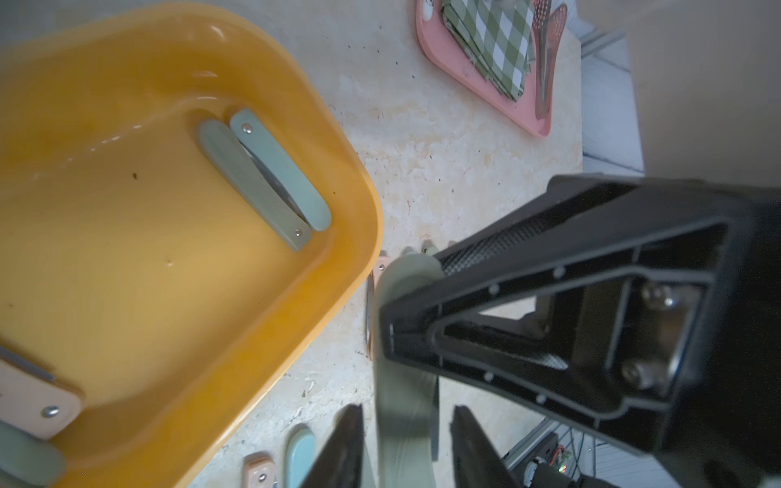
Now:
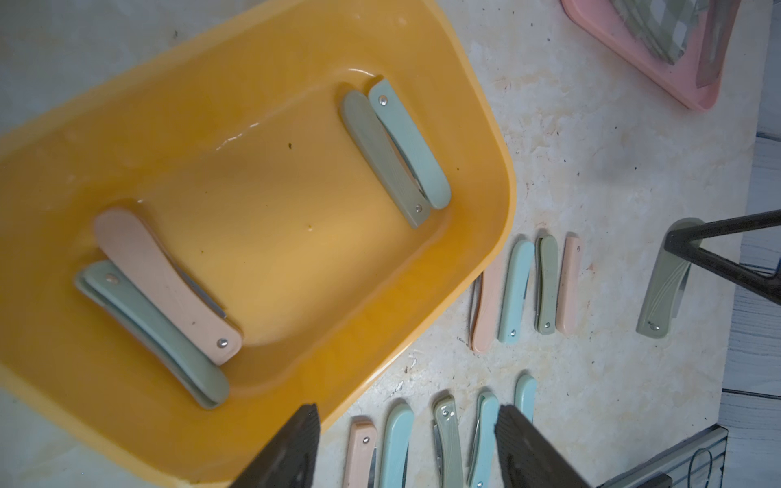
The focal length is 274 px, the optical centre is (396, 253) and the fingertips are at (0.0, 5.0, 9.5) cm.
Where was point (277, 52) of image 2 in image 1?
[96, 80]
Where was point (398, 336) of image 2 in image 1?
[275, 363]
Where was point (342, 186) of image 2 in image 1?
[207, 216]
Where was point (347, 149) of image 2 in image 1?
[210, 178]
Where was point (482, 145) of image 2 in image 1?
[348, 172]
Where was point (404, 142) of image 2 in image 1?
[276, 169]
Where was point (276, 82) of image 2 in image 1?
[104, 109]
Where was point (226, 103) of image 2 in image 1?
[28, 133]
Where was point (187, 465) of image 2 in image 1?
out of view
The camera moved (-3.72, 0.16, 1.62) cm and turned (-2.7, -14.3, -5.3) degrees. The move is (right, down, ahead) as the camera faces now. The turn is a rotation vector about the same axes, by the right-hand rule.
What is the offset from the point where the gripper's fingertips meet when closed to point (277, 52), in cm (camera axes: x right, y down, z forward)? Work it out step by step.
In image 1: (96, 80)
Lens distortion: small
With the camera's turn undone = (96, 80) rotated by (2.7, 14.3, 5.3) degrees = (224, 77)
Disparity in x = 224 - 277 = -53 px
Pixels from centre = 224 - 396 = -172 px
Depth = (focal length · move right - pixels from centre · move ahead) / disparity = (274 · (-3.72) - (-172) · 1.62) / (-53) = (-1019.28 - (-278.64)) / (-53) = -740.64 / (-53) = 14.0 cm
Right of the camera ≈ -6.1 cm
Down from the camera ≈ -9.7 cm
From the fingertips = (right, down, depth) - fingertips = (-6.1, -9.7, 14.0) - (0.0, 5.0, 9.5) = (-6.1, -14.7, 4.5) cm
Between the fingers? no
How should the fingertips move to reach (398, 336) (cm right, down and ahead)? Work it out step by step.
In image 1: (275, 363)
Lens distortion: small
With the camera's turn undone = (275, 363) rotated by (2.7, 14.3, 5.3) degrees = (343, 333)
Disparity in x = 343 - 398 = -55 px
Pixels from centre = 343 - 396 = -53 px
Depth = (focal length · move right - pixels from centre · move ahead) / disparity = (274 · (-3.72) - (-53) · 1.62) / (-55) = (-1019.28 - (-85.86)) / (-55) = -933.42 / (-55) = 17.0 cm
Right of the camera ≈ 0.1 cm
Down from the camera ≈ 4.8 cm
From the fingertips = (right, down, depth) - fingertips = (0.1, 4.8, 17.0) - (0.0, 5.0, 9.5) = (0.1, -0.2, 7.5) cm
Between the fingers? no
